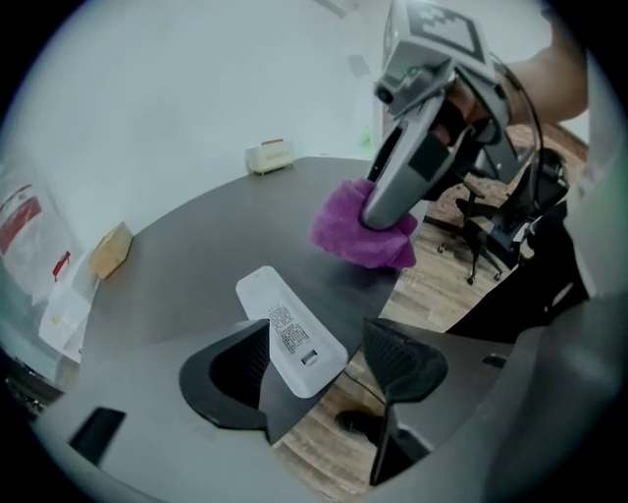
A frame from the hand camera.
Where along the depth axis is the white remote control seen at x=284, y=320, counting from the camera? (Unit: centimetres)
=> Approx. 11.1 centimetres.
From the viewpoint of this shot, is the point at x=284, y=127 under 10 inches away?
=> No.
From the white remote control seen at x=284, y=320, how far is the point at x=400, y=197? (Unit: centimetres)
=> Approx. 12.3 centimetres.
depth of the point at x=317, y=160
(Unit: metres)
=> Approx. 0.758 metres.
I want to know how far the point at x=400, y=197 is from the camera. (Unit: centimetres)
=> Approx. 8.2 centimetres.
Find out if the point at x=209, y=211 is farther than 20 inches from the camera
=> No.
